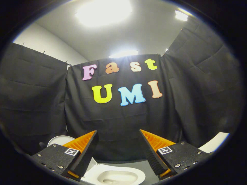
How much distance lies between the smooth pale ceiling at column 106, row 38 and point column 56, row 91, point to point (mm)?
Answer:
That's roughly 2258 mm.
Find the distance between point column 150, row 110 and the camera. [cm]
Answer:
That's 109.2 cm.
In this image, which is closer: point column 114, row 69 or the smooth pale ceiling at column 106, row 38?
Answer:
That would be point column 114, row 69.
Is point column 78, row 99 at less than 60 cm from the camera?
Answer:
No.
